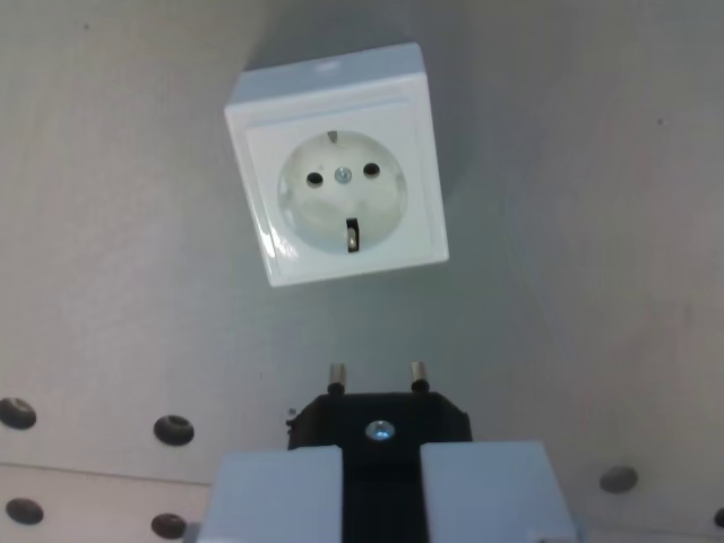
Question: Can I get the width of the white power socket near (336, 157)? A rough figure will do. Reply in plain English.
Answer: The breadth of the white power socket near (336, 157) is about 6 cm.

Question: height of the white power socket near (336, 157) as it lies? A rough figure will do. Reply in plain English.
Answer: As it sits, the white power socket near (336, 157) is 5 cm tall.

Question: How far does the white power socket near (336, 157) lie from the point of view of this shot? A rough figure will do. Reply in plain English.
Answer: From where the picture was taken, the white power socket near (336, 157) is about 22 cm away.

